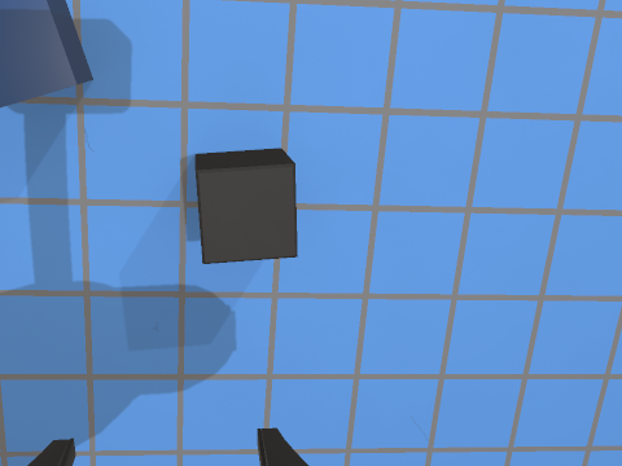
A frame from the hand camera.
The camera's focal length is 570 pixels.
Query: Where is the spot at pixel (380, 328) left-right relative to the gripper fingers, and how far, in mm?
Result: Maybe 90 mm to the right.
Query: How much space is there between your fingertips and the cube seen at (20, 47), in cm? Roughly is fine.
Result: About 13 cm straight-line.
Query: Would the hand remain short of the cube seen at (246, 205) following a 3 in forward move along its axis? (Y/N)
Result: N
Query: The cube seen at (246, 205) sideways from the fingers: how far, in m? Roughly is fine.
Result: Looks like 0.03 m to the right.
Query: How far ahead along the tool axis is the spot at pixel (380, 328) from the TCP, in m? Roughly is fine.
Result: 0.09 m forward.
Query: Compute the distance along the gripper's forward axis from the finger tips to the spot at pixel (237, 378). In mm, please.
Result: About 90 mm, forward only.
